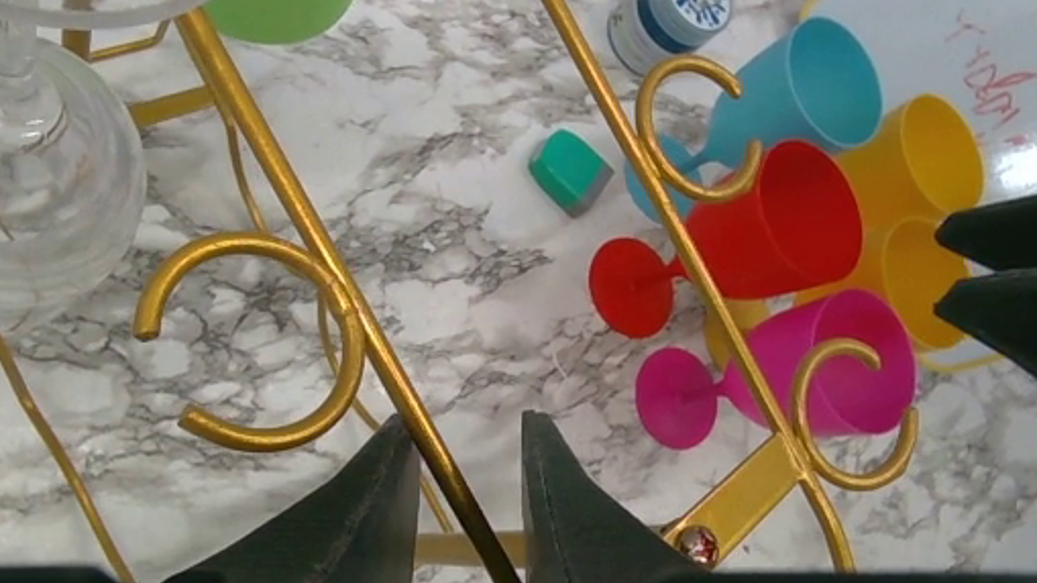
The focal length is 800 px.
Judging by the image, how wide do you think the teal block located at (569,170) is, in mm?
51
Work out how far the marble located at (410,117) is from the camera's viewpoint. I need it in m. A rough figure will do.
0.53
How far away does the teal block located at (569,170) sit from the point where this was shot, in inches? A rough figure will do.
22
